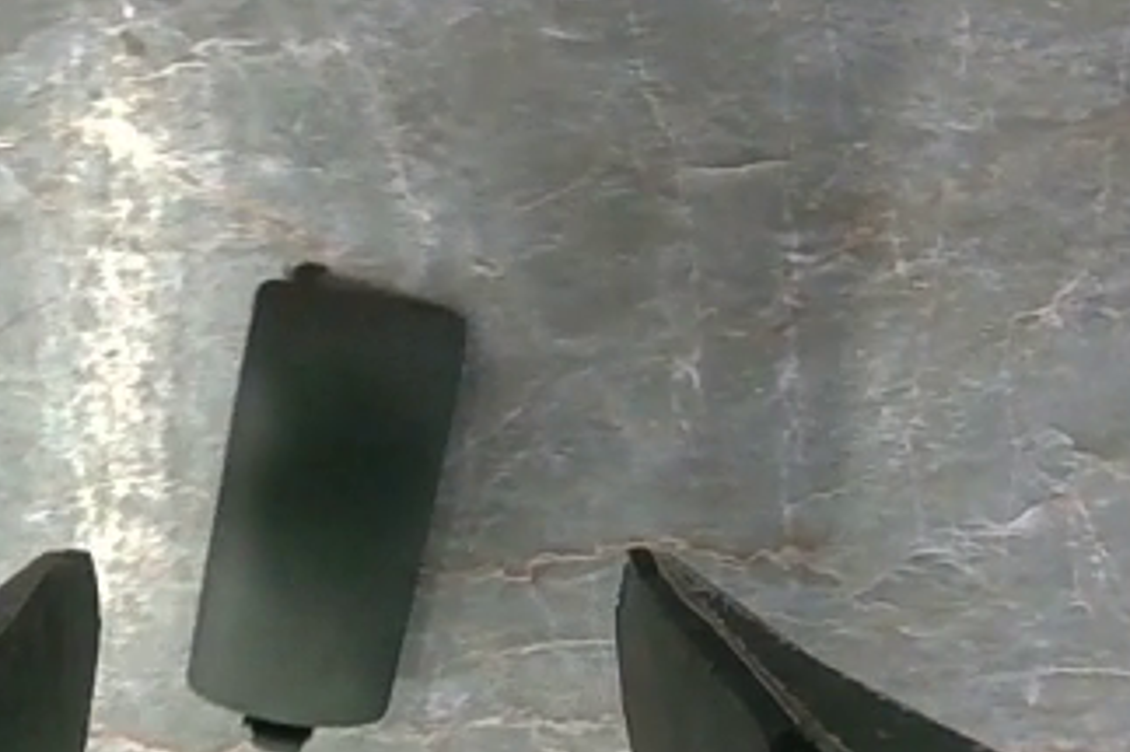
- the small dark battery cover real width: 1 inch
- the small dark battery cover length: 2 inches
- the small dark battery cover depth: 7 inches
